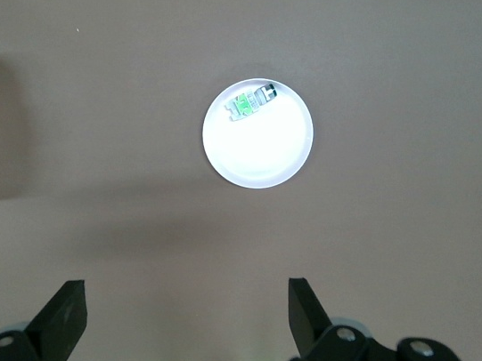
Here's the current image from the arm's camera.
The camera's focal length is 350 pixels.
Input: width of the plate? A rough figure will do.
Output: Approximately 185 millimeters
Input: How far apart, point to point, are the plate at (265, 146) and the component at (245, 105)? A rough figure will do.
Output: Approximately 83 millimeters
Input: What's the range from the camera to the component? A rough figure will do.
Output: Approximately 559 millimeters
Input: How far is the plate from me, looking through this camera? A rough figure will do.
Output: Approximately 593 millimeters
